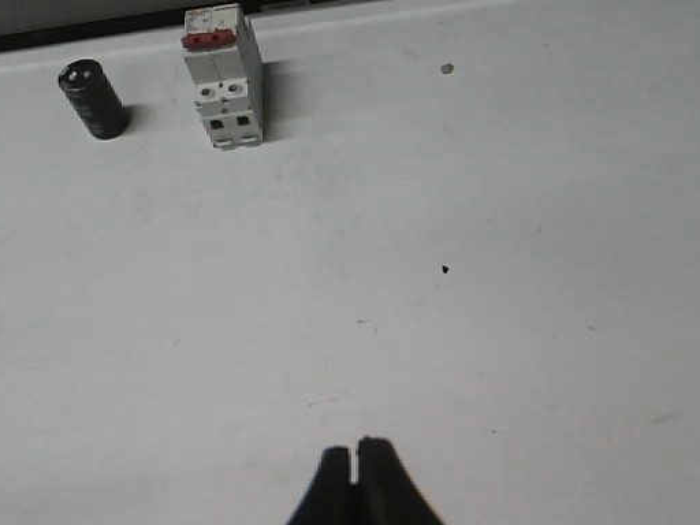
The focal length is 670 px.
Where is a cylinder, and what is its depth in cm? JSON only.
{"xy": [84, 81], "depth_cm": 44.6}
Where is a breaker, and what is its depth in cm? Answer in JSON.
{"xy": [220, 48], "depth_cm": 41.5}
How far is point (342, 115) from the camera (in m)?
0.467
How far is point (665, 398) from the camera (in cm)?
34.0
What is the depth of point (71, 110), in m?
0.503
